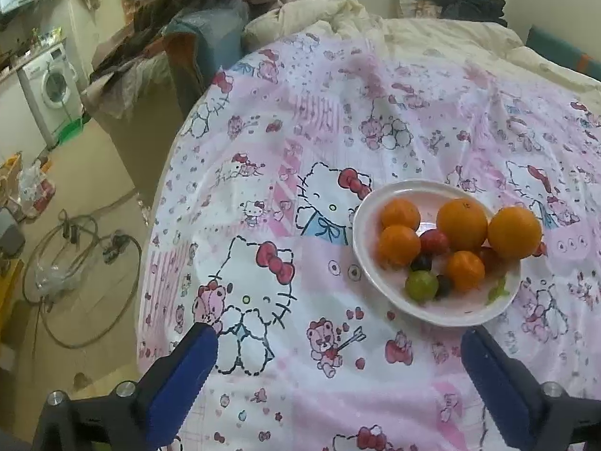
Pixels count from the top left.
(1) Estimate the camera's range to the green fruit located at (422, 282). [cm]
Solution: In this image, the depth of the green fruit located at (422, 282) is roughly 26.8 cm.
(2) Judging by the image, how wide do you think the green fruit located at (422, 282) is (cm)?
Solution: A grasp on the green fruit located at (422, 282) requires a jaw opening of about 3.2 cm.
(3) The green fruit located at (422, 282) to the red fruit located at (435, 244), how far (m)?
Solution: The green fruit located at (422, 282) and the red fruit located at (435, 244) are 0.050 m apart.
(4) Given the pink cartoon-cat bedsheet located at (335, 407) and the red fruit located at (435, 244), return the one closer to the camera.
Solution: Weighing the pink cartoon-cat bedsheet located at (335, 407) against the red fruit located at (435, 244) for camera distance, the nearer is the pink cartoon-cat bedsheet.
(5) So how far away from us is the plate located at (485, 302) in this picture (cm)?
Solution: The depth of the plate located at (485, 302) is 26.9 cm.
